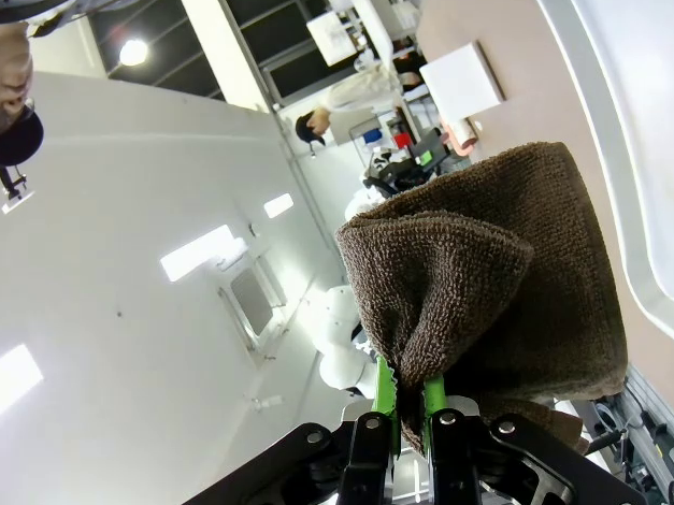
Q1. How far is the point at (497, 348) from where the picture was taken? Tell me briefly.
A1. I'd say 13 centimeters.

Q2. Quick one: the point at (633, 183) nearer the lens than the point at (584, 203)? (Y/N)
A2. N

Q3. From where this photo was taken, how far away is the point at (297, 69)? Tell me briefly.
A3. Roughly 558 centimeters from the viewpoint.

